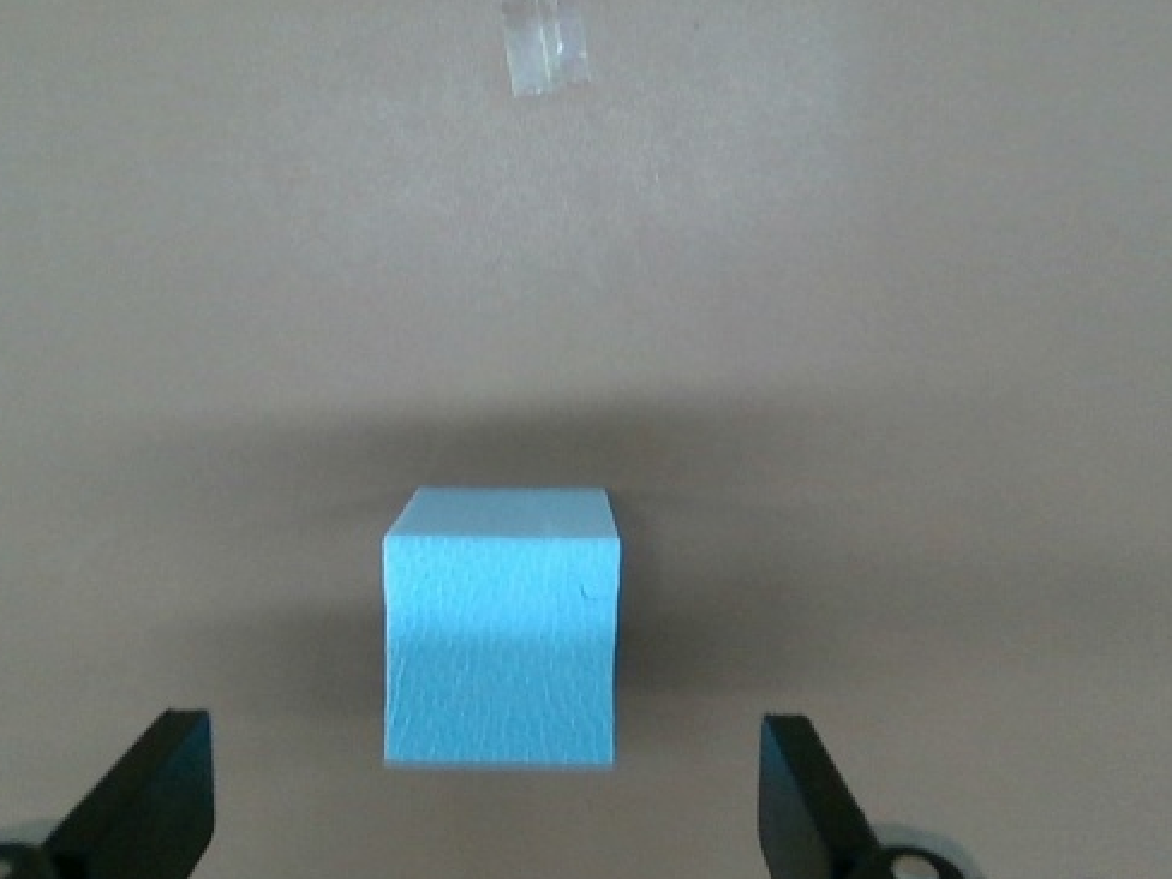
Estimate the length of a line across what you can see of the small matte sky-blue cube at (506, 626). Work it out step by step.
Actual size: about 5.0 cm
Opposite edges: (387, 626), (616, 626)
Size in pixels = 616 - 387 = 229 px
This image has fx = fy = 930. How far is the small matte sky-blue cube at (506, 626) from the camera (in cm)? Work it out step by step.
Depth = focal length * actual size / size in pixels = 930 * 5.0 / 229 = 20.3 cm
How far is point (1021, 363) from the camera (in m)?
0.278
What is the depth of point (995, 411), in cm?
28.0
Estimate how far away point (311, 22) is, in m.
0.267
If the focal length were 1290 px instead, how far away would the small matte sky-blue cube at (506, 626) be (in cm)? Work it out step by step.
Depth = focal length * actual size / size in pixels = 1290 * 5.0 / 229 = 28.2 cm
